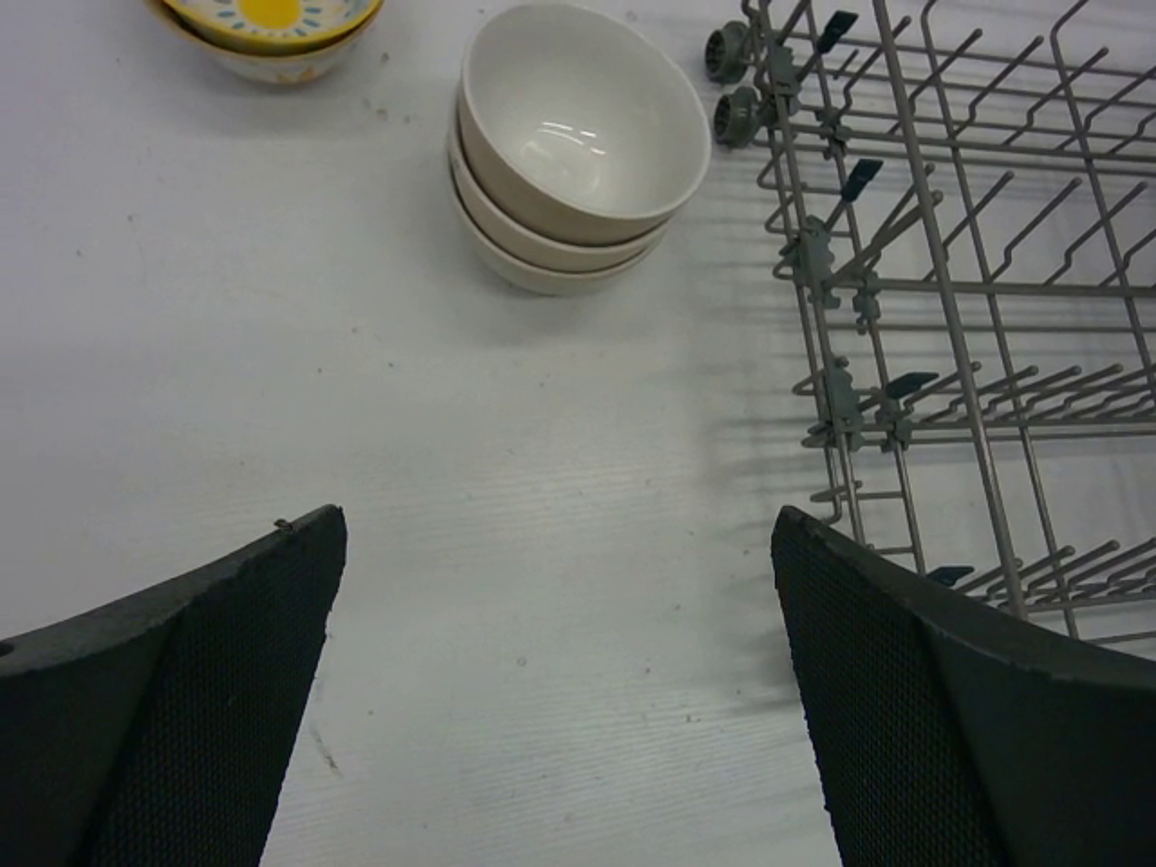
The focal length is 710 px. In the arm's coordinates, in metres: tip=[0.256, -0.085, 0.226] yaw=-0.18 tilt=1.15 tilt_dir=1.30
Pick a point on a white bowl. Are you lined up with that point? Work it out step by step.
White bowl: at (531, 279)
Spot straight below the gripper: (474, 612)
Error right in the picture ≈ 0.016 m
Error up in the picture ≈ 0.154 m
Picture right, in the arm's axes = (cos(yaw), sin(yaw)) = (cos(-0.18), sin(-0.18)) = (0.984, -0.179)
Picture up, in the arm's axes = (-sin(yaw), cos(yaw)) = (0.179, 0.984)
Move = error right · picture right + error up · picture up = 0.016 · (0.984, -0.179) + 0.154 · (0.179, 0.984) = (0.043, 0.149) m
Goal = tip + move = (0.256, -0.085) + (0.043, 0.149) = (0.299, 0.064) m
Distance to move = √(0.043² + 0.149²) = 0.155 m
Lined up (within 0.02 m)? 0.155 ≥ 0.02, so no
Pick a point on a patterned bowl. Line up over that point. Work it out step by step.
Patterned bowl: at (302, 67)
Spot straight below the gripper: (474, 612)
Error right in the picture ≈ -0.103 m
Error up in the picture ≈ 0.260 m
Picture right, in the arm's axes = (cos(yaw), sin(yaw)) = (cos(-0.18), sin(-0.18)) = (0.984, -0.179)
Picture up, in the arm's axes = (-sin(yaw), cos(yaw)) = (0.179, 0.984)
Move = error right · picture right + error up · picture up = -0.103 · (0.984, -0.179) + 0.260 · (0.179, 0.984) = (-0.055, 0.274) m
Goal = tip + move = (0.256, -0.085) + (-0.055, 0.274) = (0.201, 0.189) m
Distance to move = √((-0.055)² + 0.274²) = 0.279 m
Already lined up (within 0.02 m)? 0.279 ≥ 0.02, so no
